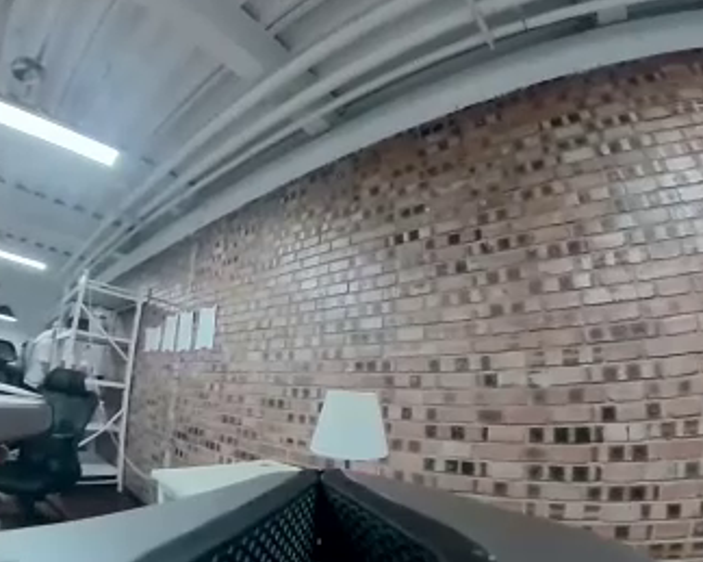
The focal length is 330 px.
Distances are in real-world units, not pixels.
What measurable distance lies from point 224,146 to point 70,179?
227.7 cm

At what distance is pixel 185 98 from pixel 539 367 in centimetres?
258.9

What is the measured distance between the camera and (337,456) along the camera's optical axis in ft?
2.458

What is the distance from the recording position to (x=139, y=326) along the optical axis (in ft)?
9.036

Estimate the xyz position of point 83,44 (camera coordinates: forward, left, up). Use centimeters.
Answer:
(144.4, 161.5, 154.0)

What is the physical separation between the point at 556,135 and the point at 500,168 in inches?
10.48

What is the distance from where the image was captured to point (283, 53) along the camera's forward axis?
5.569 ft

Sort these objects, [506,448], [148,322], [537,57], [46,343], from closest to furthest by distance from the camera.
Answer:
[506,448], [537,57], [46,343], [148,322]

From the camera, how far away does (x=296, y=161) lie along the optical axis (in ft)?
6.757

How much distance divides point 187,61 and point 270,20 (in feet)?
1.982

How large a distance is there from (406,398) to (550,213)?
0.863 metres

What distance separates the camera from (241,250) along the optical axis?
209.9cm

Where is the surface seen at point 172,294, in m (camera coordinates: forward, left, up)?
(2.531, 1.507, -0.091)

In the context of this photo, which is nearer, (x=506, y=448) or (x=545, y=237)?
(x=506, y=448)

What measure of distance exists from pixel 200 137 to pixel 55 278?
15.433 ft

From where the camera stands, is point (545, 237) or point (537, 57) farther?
point (537, 57)

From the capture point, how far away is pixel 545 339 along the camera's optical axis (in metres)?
1.000

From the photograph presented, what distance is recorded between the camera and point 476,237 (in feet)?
4.094

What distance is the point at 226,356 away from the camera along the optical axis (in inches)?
73.38

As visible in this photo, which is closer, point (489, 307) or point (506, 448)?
point (506, 448)

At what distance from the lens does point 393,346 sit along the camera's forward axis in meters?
1.296

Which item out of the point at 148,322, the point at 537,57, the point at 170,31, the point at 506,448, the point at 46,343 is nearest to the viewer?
the point at 506,448

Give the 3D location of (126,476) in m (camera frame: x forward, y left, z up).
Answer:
(2.226, 1.989, -1.726)
